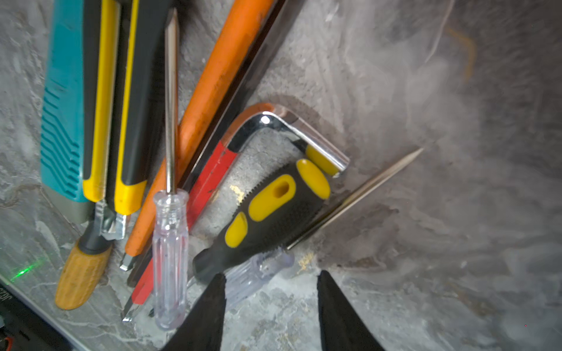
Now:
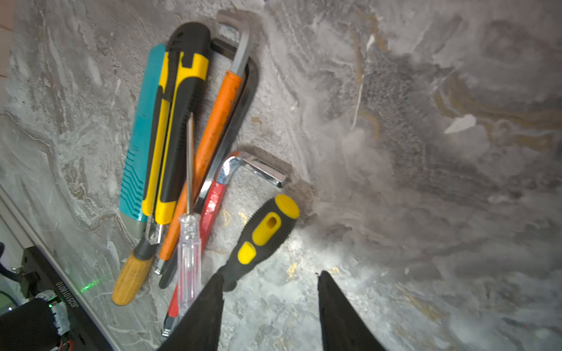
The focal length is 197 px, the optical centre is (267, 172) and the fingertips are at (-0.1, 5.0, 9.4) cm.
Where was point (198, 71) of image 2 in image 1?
out of view
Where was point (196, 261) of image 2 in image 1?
[182, 257]
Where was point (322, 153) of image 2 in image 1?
[371, 100]
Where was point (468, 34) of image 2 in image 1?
out of view
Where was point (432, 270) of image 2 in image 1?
[498, 264]
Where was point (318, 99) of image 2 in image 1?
[377, 2]
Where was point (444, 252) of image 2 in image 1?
[521, 243]
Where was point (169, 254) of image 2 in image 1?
[140, 249]
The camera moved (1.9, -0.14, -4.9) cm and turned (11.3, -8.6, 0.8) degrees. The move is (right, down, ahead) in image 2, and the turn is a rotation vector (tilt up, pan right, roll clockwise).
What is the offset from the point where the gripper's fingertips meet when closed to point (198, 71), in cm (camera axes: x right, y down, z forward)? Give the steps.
Same point in image 1: out of view, so can't triangulate
Estimated depth ≈ 13.9 cm
Right of the camera ≈ -4.9 cm
Down from the camera ≈ -6.7 cm
From the fingertips = (right, down, depth) − fingertips = (-4.9, -6.7, 13.9) − (-0.1, 5.0, 9.4) = (-4.8, -11.7, 4.5) cm
Would the fingertips close on that exact spot? no
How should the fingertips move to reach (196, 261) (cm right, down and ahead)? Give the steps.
Same point in image 1: (182, 257)
Lens distortion: small
With the camera's turn undone = (182, 257) rotated by (-11.3, 8.6, -0.8) degrees = (209, 303)
Shift in y = 303 − 261 = 42 px
Pixels from centre = 303 − 172 = 131 px
Depth = (focal length × move down − pixels from centre × move ahead) / shift = (197 × (-0.14) − 131 × (-4.9)) / 42 = (-27.58 − (-641.9)) / 42 = 614.32 / 42 = 14.6 cm
Right of the camera ≈ -5.2 cm
Down from the camera ≈ 6.2 cm
From the fingertips = (right, down, depth) − fingertips = (-5.2, 6.2, 14.6) − (-0.1, 5.0, 9.4) = (-5.1, 1.2, 5.2) cm
Would the fingertips close on that exact spot? no
